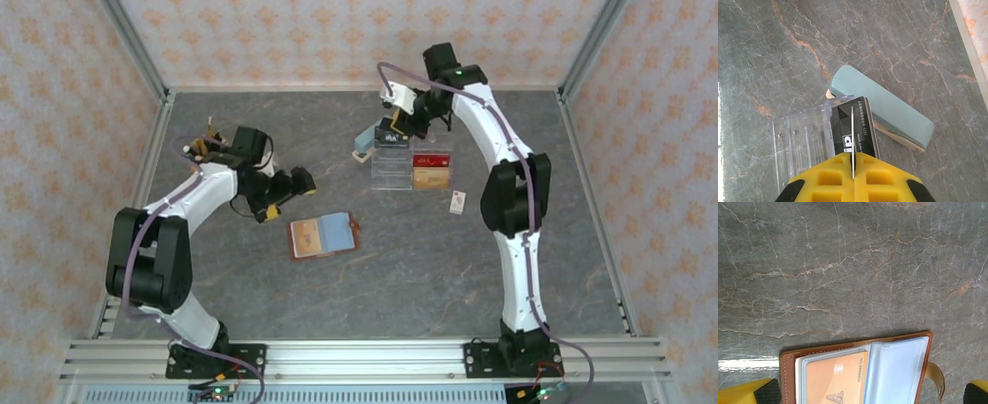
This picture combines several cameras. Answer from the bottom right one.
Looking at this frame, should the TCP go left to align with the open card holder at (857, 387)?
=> Yep
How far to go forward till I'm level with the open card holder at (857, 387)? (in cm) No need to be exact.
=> 6
